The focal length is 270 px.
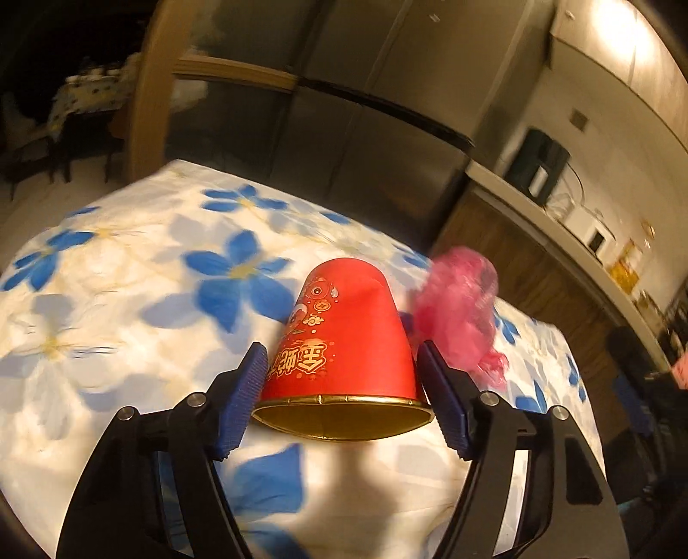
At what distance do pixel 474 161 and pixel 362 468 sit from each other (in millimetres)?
813

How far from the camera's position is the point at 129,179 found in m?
0.638

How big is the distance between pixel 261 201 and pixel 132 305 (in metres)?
0.207

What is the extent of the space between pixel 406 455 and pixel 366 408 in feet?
0.150

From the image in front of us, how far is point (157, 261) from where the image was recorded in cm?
16.4

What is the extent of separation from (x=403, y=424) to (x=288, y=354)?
0.066 m

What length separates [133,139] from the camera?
0.555 metres

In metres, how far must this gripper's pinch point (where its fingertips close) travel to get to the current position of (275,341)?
0.053

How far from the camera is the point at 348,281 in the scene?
131 mm

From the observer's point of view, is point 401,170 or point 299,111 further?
point 299,111

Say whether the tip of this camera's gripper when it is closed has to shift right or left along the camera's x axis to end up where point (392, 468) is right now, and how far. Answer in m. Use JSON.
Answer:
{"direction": "right", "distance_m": 0.029}

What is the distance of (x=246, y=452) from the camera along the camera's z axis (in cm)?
10.3

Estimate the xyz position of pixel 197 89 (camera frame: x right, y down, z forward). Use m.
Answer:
(-0.513, -0.677, 0.651)

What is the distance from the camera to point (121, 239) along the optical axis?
161mm

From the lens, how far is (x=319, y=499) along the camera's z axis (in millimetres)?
97

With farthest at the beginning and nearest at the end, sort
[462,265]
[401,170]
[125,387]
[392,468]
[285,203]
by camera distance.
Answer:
[401,170] → [285,203] → [462,265] → [392,468] → [125,387]

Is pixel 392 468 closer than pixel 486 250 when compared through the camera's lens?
Yes

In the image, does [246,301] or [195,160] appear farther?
[195,160]

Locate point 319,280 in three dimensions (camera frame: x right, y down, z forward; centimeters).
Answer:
(-1.2, 0.0, 13.8)

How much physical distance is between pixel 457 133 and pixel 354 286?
0.666 meters

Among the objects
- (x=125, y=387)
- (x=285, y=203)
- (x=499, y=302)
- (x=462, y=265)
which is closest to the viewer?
(x=125, y=387)

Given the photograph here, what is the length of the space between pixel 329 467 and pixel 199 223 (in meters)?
0.223

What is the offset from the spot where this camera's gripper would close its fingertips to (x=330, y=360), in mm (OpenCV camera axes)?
(-4, -6, -36)

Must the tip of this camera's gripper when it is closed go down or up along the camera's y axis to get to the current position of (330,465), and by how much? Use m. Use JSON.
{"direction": "down", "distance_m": 0.061}

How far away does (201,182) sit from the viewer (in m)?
0.290

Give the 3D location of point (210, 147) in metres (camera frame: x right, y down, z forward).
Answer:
(-0.532, -0.539, 0.876)

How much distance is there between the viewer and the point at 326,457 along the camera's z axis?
0.384 feet
